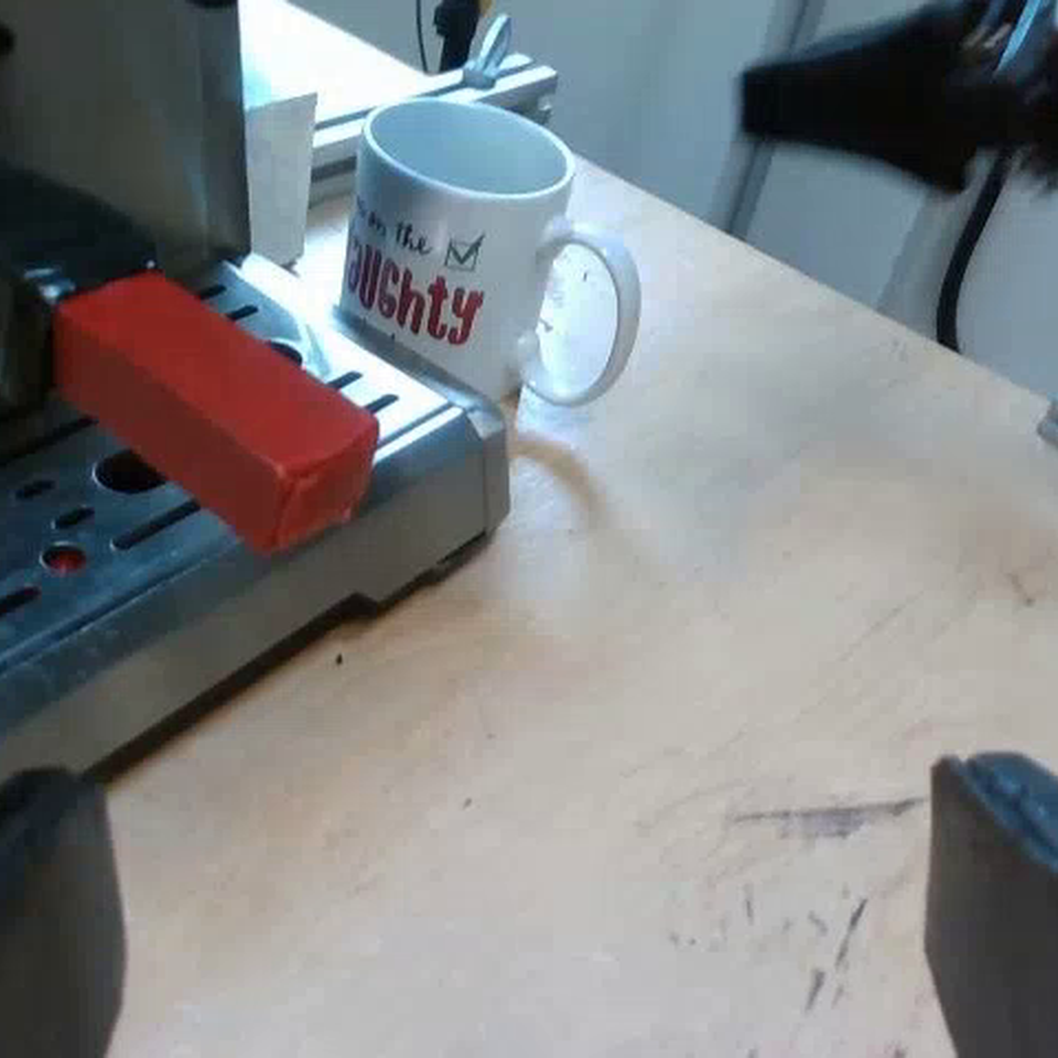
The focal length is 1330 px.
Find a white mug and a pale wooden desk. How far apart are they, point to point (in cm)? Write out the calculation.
White mug: pixel (461, 243), depth ≈ 48.1 cm
Pale wooden desk: pixel (724, 662), depth ≈ 45.4 cm
Difference in the image plane ≈ 17.4 cm
Depth difference = 48.1 - 45.4 = 2.7 cm
Total distance = √(difference in the image plane² + depth difference²) = √(17.4² + 2.7²) = 17.6 cm
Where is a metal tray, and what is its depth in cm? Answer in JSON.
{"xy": [417, 474], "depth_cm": 41.2}
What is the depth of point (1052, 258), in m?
1.364
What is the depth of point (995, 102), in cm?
38.4
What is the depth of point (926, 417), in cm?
60.5
